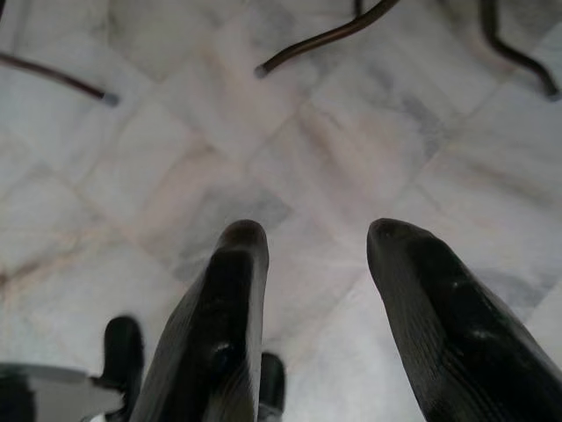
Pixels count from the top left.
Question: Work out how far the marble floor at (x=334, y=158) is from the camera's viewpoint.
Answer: 73.4 centimetres

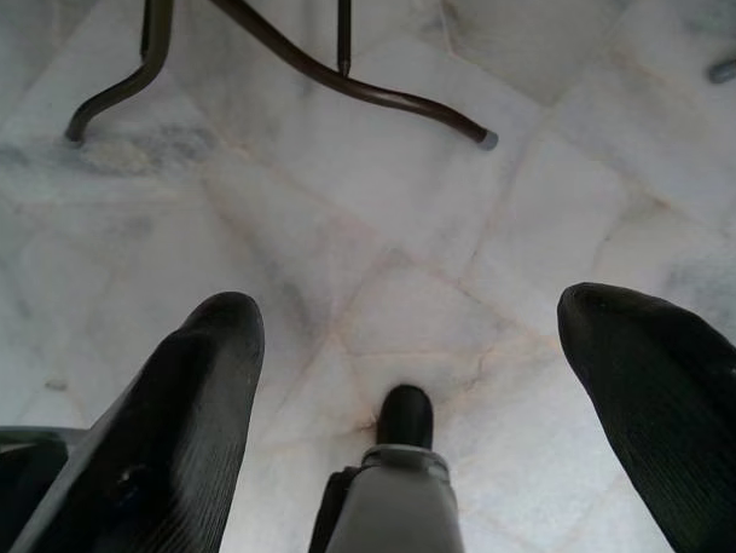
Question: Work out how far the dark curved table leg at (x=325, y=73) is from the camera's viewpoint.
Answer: 56.9 centimetres

